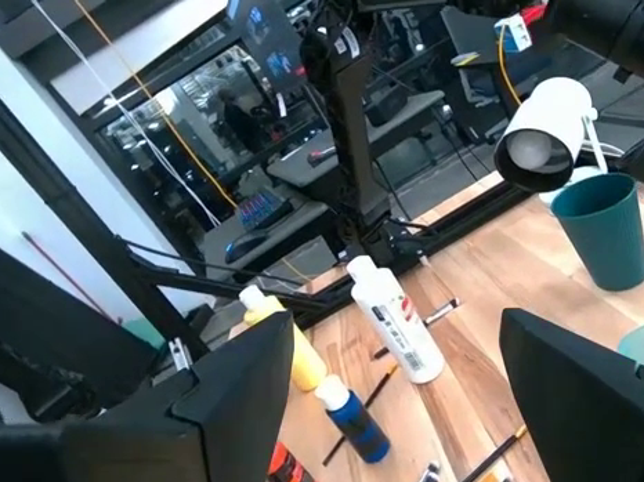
If the dark green cup and the orange-red bottle at pixel column 290, row 478 were accidentally swapped, on which side of the dark green cup would the orange-red bottle at pixel column 290, row 478 then be, right or left?

right

Suppose a robot labels objects in order along a horizontal pass, and the dark green cup gets a later label than the orange-red bottle at pixel column 290, row 478. Did it start at the left or right?

left

If the image were displayed upside down on a monitor, which of the dark green cup or the orange-red bottle at pixel column 290, row 478 would a viewer see further up the screen?

the orange-red bottle

